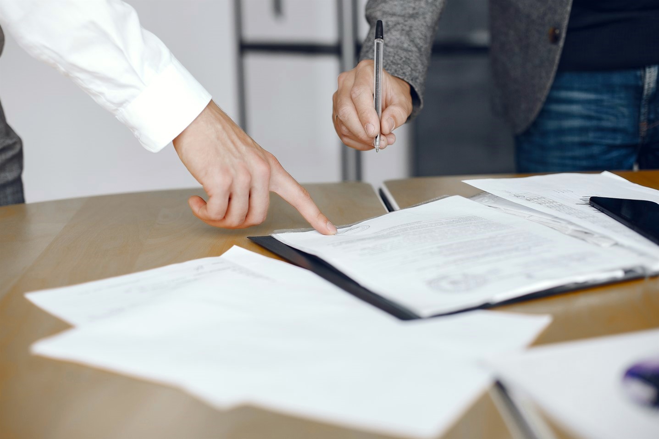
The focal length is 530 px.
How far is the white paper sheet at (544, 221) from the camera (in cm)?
58.1
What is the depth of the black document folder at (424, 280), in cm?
44.7
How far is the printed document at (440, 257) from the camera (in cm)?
46.9
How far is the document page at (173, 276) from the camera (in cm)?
45.9
